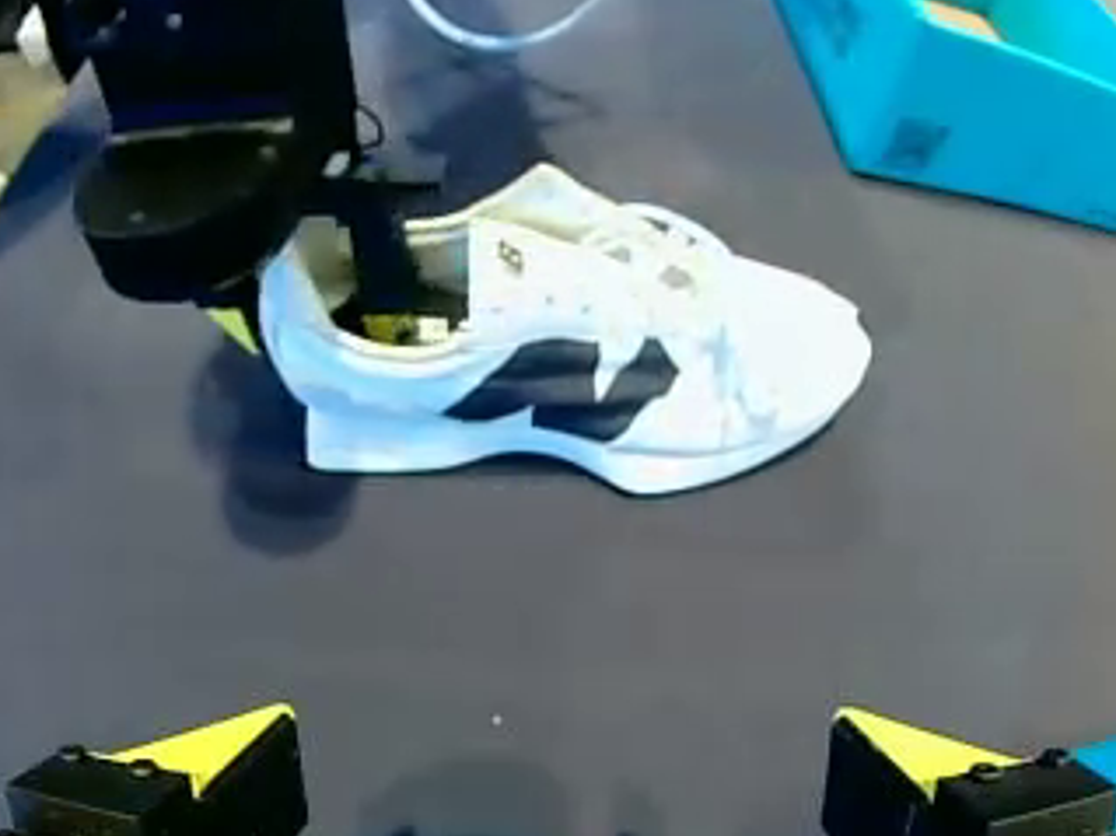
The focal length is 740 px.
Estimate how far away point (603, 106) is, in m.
0.488
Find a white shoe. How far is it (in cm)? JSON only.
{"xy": [589, 369], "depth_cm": 30.0}
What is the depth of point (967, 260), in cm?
45.8
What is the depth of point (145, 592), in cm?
30.7
